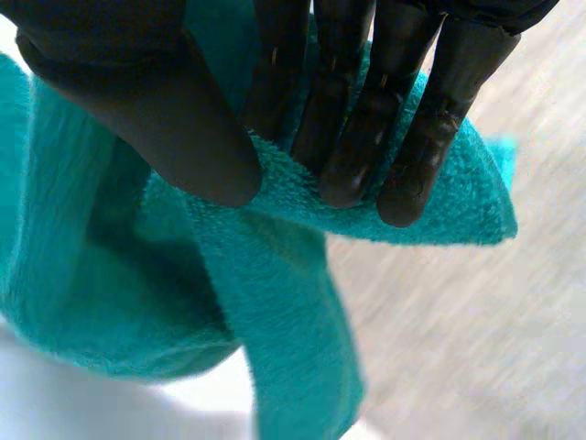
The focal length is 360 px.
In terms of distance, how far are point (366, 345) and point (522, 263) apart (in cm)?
27.4

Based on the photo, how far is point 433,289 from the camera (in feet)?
1.910

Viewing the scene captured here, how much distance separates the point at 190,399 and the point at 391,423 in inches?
12.91

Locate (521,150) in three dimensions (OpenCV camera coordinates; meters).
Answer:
(0.363, -0.104, 0.561)

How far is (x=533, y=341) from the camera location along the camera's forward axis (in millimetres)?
507

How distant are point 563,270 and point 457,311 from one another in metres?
0.155

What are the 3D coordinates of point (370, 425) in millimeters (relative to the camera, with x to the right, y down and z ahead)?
(132, 341, 585)

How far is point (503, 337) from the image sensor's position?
1.721 ft

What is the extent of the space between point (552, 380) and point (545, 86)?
438mm

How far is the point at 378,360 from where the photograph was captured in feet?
1.969

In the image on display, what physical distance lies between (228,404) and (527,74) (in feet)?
2.219

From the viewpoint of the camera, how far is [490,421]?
51.2cm

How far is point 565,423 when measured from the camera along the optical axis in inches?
18.66

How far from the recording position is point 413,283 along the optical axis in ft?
1.963

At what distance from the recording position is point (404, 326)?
59.2cm

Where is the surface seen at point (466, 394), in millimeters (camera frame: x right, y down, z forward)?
(263, 264, 532)

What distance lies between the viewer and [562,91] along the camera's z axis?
0.550 metres

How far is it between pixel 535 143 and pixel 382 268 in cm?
30.8
